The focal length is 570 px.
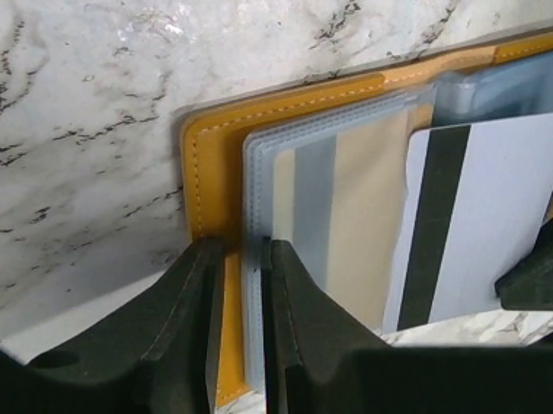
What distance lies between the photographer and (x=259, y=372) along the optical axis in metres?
0.184

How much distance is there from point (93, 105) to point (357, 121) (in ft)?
0.218

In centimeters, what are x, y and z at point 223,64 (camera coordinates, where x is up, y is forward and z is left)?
(3.3, 13.1, 1.2)

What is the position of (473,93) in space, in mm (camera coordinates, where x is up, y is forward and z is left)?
(33, 163, -57)

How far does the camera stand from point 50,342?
14.6cm

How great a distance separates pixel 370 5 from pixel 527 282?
0.117 metres

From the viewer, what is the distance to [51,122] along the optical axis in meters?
0.118

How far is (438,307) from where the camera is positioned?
21.1cm

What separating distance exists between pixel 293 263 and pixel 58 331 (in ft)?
0.222

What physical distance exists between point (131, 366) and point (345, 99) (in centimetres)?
10.1

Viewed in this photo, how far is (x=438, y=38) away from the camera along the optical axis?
0.533ft

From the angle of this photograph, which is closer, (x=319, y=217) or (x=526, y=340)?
(x=319, y=217)

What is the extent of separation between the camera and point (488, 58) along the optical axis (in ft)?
0.560

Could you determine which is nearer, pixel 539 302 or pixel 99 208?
pixel 99 208

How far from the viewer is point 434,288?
203 millimetres

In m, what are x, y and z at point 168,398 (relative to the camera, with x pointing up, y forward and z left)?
(-0.023, 0.069, 0.013)

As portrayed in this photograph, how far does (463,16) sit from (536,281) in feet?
0.318

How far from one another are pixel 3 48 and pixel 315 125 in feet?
0.238

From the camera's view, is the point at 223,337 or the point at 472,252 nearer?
the point at 223,337

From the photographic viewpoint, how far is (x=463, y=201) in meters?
0.181

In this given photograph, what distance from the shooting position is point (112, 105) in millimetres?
123

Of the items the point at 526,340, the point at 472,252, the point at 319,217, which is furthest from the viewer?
the point at 526,340

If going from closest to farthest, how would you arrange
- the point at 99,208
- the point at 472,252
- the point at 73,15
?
1. the point at 73,15
2. the point at 99,208
3. the point at 472,252
